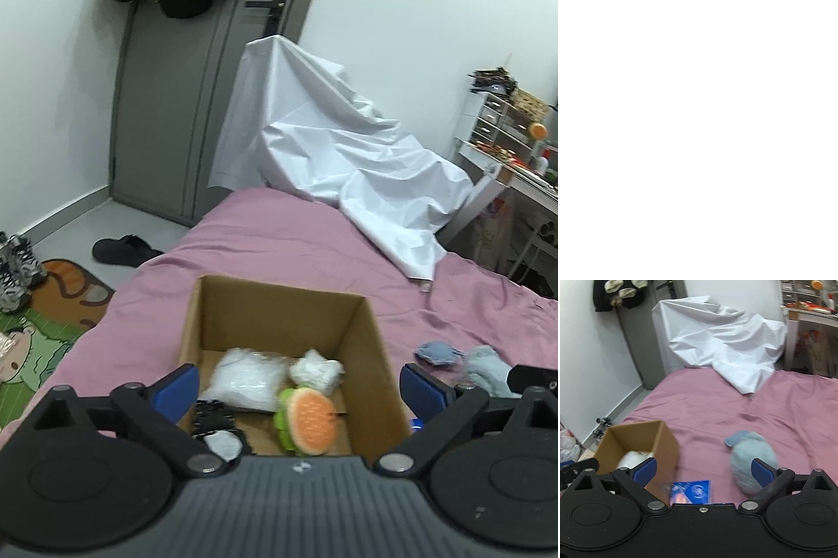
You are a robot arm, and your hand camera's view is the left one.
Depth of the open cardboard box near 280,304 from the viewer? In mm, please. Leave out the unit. 296
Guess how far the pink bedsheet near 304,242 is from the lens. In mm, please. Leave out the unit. 536
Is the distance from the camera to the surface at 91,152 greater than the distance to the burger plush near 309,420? yep
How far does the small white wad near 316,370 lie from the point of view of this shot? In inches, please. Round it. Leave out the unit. 11
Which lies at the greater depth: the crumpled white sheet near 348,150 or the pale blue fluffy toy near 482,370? crumpled white sheet
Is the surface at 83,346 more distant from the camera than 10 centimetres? yep
